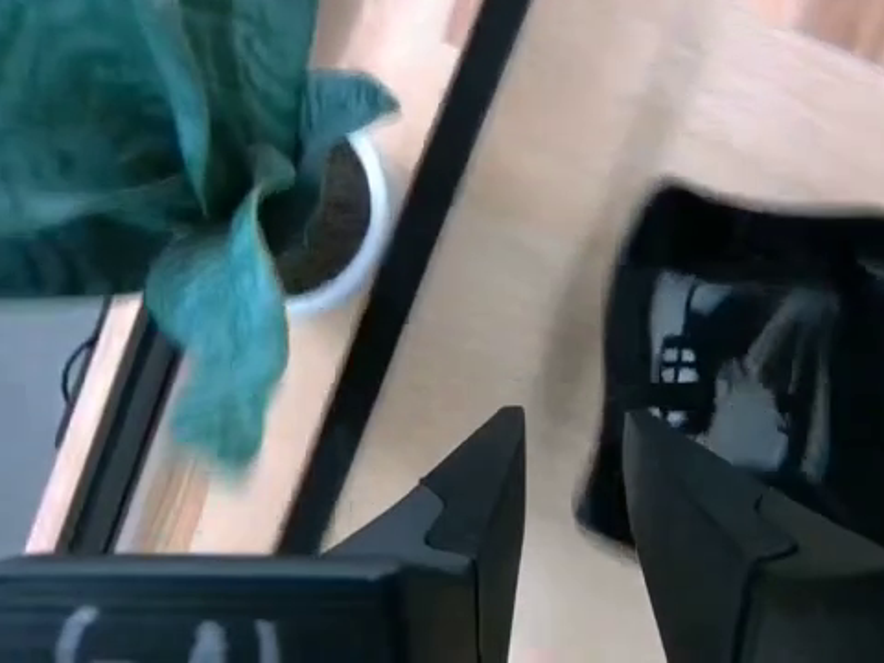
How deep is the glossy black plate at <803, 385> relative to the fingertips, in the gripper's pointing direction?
Something like 4.3 cm.
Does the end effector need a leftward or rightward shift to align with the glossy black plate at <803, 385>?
Hmm, right.
